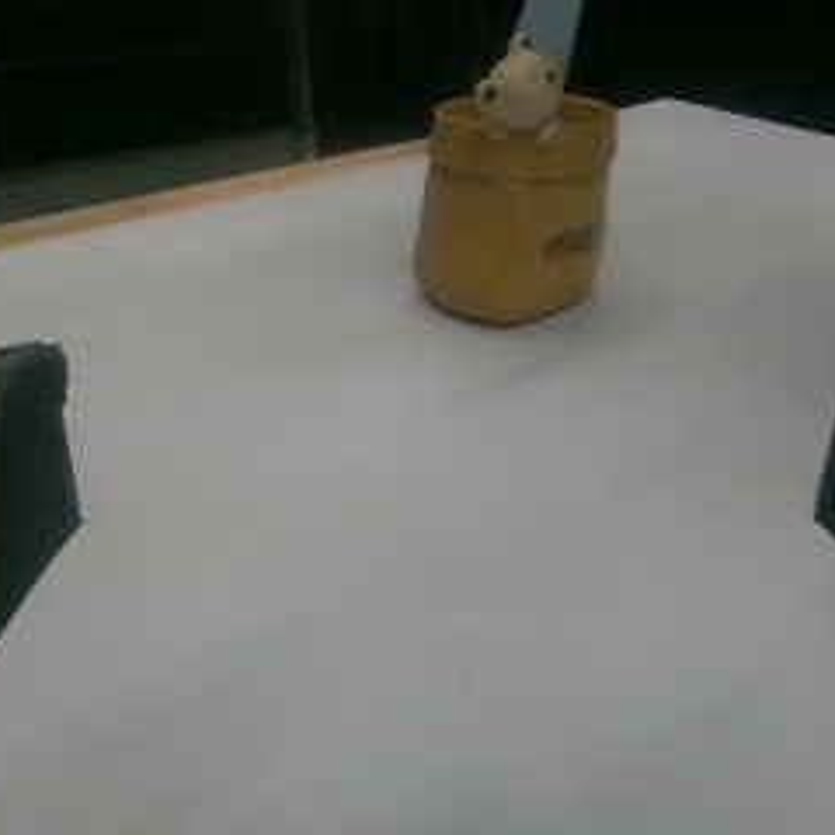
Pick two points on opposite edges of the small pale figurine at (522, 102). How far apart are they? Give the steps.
True size ≈ 3.1 cm
Edge pixels: (494, 139), (551, 65)
Size in the image = sqrt((551 - 494)^2 + (139 - 65)^2) = 93 px
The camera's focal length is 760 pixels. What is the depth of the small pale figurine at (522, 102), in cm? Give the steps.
Depth = focal length * true size / size in the image = 760 * 3.1 / 93 = 25.3 cm
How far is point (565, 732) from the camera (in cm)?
15.9
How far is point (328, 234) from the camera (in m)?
0.400
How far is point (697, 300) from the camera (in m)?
0.335
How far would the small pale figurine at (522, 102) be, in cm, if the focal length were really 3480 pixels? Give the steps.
Depth = focal length * true size / size in the image = 3480 * 3.1 / 93 = 116.0 cm
